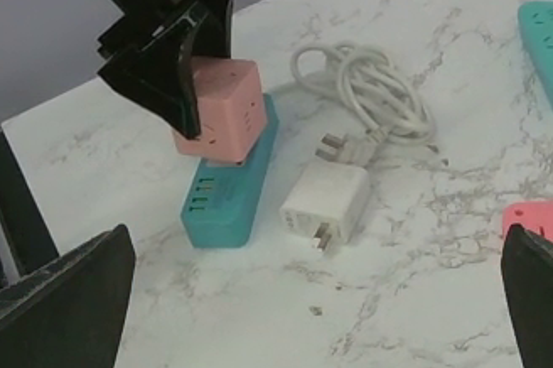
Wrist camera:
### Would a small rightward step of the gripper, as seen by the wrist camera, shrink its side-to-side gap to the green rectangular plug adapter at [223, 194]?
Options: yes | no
no

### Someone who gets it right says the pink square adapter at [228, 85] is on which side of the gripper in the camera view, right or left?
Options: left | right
left

